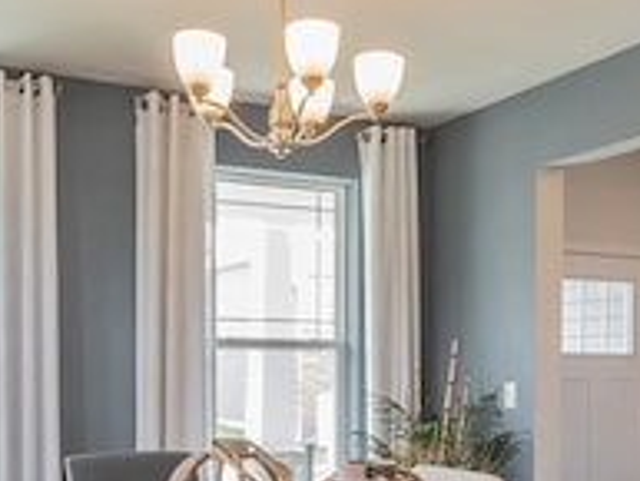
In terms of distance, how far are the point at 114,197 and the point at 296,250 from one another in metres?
1.04

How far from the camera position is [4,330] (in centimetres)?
403

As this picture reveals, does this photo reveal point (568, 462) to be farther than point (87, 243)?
Yes

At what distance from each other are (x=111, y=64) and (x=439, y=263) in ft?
6.67

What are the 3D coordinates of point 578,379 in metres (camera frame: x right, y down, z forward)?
(1.46, 0.81, 5.43)

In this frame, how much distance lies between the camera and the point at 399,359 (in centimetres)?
499

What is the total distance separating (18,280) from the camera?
13.4 ft

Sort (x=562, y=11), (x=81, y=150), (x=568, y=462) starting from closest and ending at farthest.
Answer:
(x=562, y=11) → (x=81, y=150) → (x=568, y=462)

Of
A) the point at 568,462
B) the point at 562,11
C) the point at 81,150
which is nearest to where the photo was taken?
the point at 562,11

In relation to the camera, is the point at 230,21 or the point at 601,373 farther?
the point at 601,373

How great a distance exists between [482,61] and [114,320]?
6.59 ft

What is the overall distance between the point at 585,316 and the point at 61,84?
315 cm

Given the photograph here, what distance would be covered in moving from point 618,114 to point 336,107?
4.73ft

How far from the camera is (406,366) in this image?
5.01 meters

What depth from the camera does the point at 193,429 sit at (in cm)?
438

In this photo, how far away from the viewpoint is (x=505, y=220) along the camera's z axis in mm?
4811

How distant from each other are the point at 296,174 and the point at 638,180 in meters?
2.09

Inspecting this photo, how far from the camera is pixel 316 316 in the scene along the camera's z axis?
5040mm

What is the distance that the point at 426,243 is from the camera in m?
5.32

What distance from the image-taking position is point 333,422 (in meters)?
4.99

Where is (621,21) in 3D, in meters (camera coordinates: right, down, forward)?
(1.14, -0.81, 3.85)

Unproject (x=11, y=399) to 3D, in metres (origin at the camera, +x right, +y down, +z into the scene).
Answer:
(-1.33, 0.69, 4.01)
